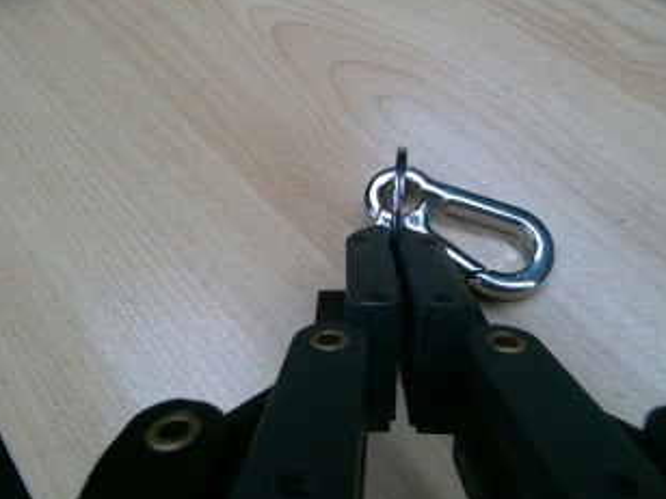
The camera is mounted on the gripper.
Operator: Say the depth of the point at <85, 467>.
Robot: Around 11.4 cm
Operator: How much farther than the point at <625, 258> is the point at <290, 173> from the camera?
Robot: Around 2.9 cm
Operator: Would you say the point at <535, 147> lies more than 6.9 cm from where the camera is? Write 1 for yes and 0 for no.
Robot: 1
